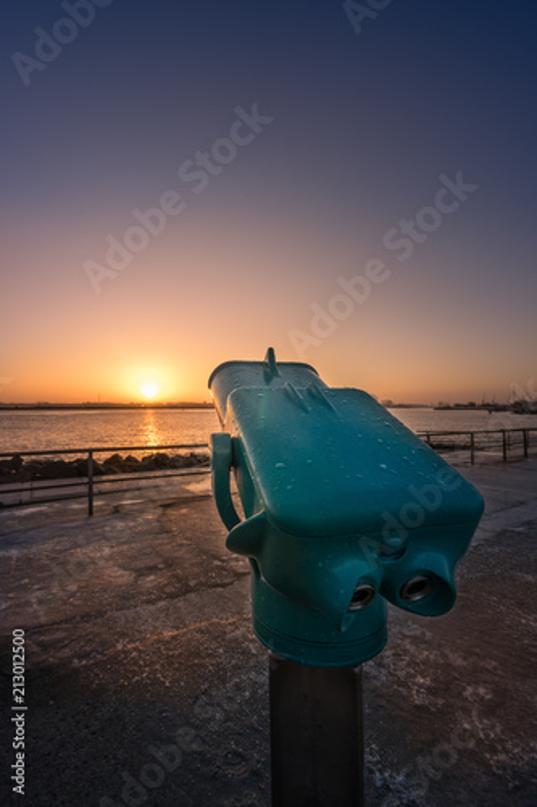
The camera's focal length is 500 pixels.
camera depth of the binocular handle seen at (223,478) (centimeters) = 84.3
